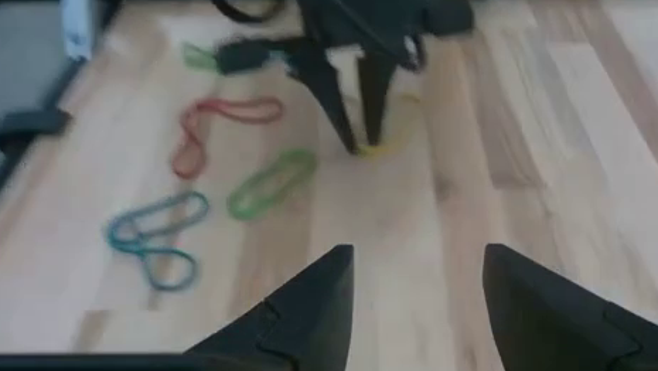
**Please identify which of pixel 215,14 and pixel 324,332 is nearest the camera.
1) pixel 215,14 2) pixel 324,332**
2) pixel 324,332

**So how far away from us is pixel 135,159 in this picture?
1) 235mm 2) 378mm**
2) 378mm

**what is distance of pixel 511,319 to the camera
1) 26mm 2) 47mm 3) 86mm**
3) 86mm

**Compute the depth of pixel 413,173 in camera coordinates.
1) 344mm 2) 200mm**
1) 344mm

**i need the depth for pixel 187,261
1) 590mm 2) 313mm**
2) 313mm

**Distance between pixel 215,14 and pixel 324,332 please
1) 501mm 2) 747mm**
1) 501mm

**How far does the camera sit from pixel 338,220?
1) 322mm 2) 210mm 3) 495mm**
1) 322mm

